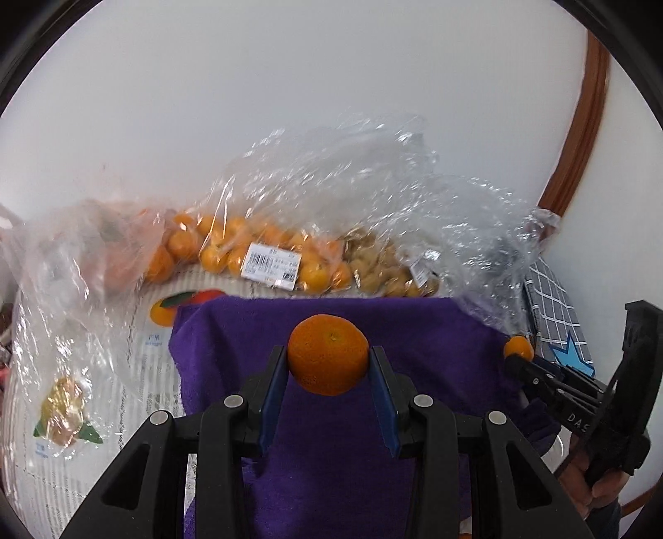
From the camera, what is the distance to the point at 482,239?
0.916ft

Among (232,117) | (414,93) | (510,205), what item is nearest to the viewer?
(510,205)

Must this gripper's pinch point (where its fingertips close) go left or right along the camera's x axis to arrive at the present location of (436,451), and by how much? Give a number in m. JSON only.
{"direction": "right", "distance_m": 0.030}

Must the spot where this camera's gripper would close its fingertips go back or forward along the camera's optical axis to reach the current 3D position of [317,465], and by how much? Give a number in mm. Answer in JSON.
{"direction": "forward", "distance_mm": 20}

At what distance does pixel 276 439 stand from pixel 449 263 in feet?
0.865

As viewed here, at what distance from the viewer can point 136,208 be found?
0.228m

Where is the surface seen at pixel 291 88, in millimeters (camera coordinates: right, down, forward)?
(-43, -236, 231)

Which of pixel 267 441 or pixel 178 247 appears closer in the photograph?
pixel 267 441

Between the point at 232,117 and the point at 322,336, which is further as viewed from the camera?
the point at 232,117

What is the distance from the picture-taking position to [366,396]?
201 mm

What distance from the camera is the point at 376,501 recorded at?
0.444ft

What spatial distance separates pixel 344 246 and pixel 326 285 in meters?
0.061

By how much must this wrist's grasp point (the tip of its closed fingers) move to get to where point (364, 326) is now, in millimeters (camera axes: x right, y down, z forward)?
(35, 2, 111)

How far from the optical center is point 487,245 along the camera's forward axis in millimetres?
279

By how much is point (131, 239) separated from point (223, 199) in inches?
4.22

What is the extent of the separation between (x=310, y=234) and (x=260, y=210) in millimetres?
63

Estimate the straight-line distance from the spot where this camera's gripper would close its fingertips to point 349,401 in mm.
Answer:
89

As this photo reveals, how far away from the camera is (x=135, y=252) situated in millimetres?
189

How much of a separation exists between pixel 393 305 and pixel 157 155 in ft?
1.097

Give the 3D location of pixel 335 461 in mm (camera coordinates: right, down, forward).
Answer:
(5, 127, 155)

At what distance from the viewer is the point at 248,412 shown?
0.242 feet

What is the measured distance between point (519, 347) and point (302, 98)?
0.357 metres

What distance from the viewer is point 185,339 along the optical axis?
6.67 inches

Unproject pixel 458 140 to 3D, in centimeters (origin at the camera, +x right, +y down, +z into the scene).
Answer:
(21.4, -24.0, 32.5)

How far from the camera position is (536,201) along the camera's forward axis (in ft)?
1.520

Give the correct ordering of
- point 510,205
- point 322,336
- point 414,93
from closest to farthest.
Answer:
point 322,336 → point 510,205 → point 414,93

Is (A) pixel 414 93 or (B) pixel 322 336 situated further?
(A) pixel 414 93
